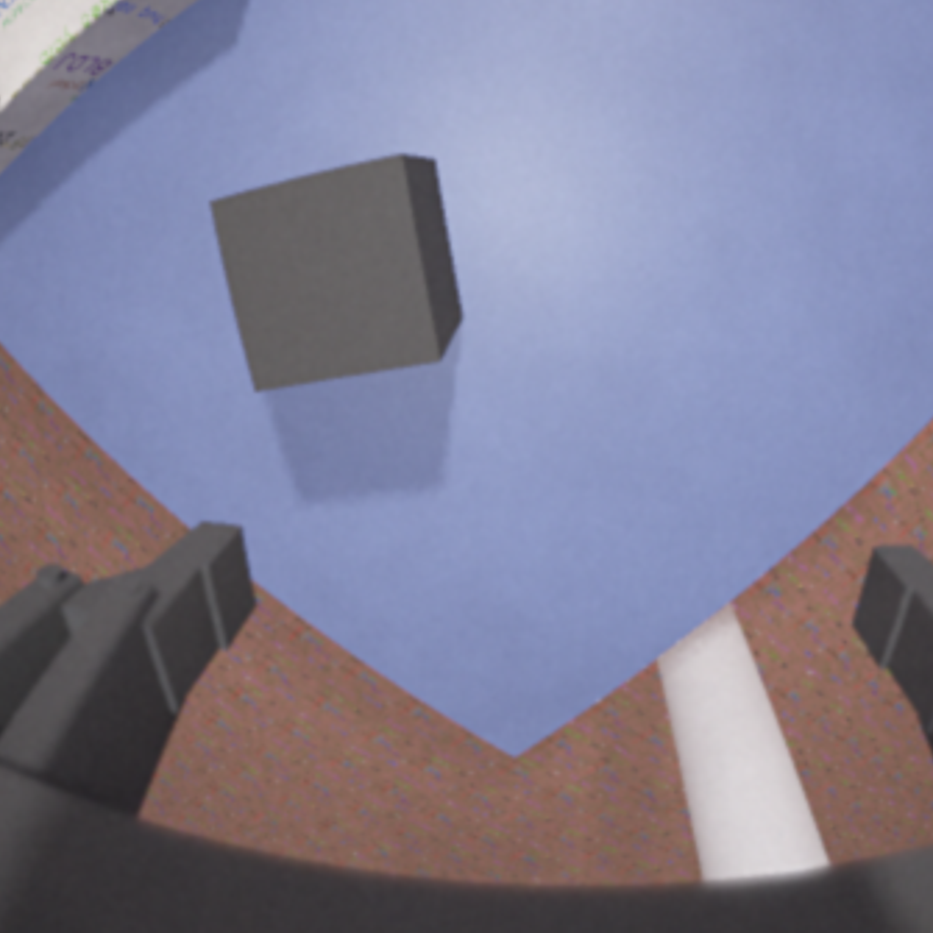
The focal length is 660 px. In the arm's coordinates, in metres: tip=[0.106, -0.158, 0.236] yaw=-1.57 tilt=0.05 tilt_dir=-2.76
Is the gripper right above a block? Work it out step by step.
Block: pixel (341, 271)
Spot straight below the gripper: (549, 358)
Error right in the picture: about -0.057 m
Error up in the picture: about 0.038 m
Picture right, in the arm's axes = (cos(yaw), sin(yaw)) = (cos(-1.57), sin(-1.57)) = (0.001, -1.000)
Picture up, in the arm's axes = (-sin(yaw), cos(yaw)) = (1.000, 0.001)
Move = error right * picture right + error up * picture up = -0.057 * (0.001, -1.000) + 0.038 * (1.000, 0.001) = (0.038, 0.057) m
New position = tip + move = (0.106, -0.158) + (0.038, 0.057) = (0.144, -0.101) m
Distance to move = sqrt(0.038^2 + 0.057^2) = 0.069 m
Lined up (within 0.02 m)? 0.069 >= 0.02, so no
